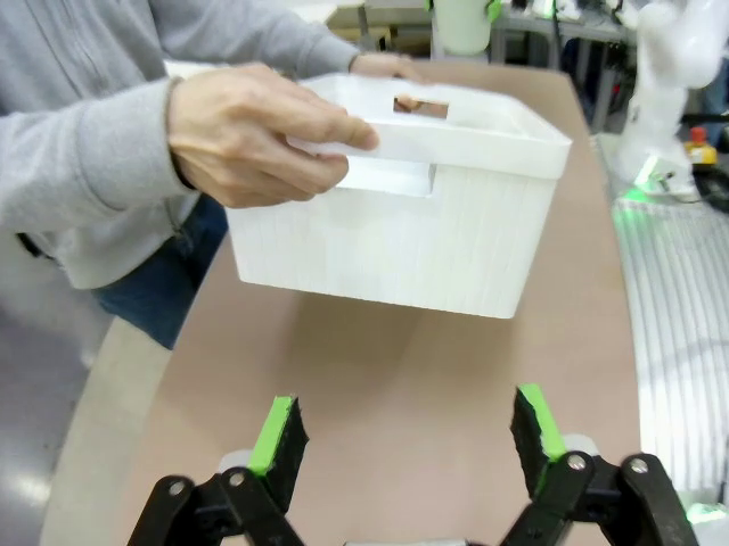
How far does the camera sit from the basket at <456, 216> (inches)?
11.7 inches
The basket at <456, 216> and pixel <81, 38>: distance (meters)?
0.492 meters
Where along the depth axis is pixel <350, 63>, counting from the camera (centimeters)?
53.5 centimeters
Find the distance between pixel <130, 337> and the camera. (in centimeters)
169.2 centimeters
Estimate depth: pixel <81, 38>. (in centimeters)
35.5 centimeters
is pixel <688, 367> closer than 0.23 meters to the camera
no
